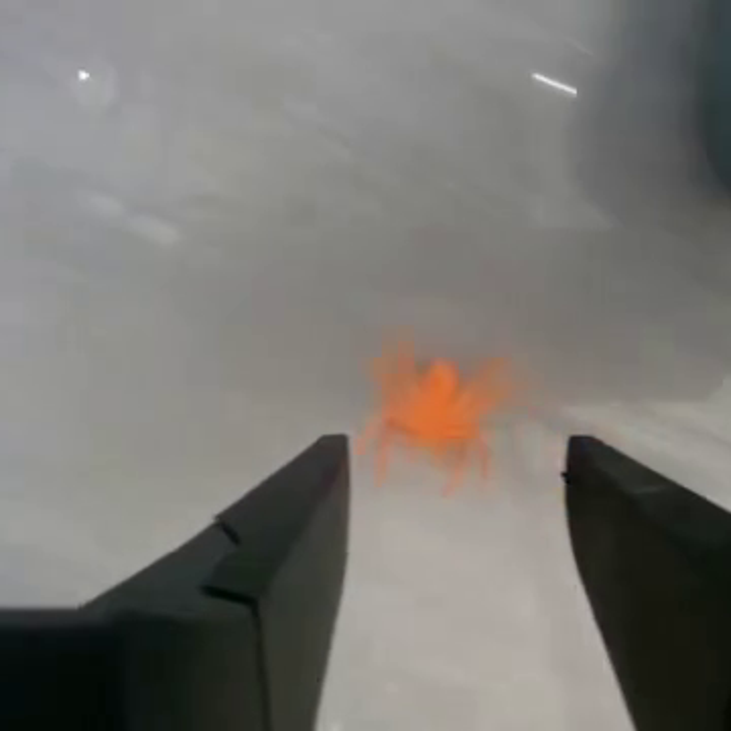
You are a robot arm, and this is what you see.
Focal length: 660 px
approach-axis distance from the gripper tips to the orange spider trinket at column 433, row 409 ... 30 millimeters
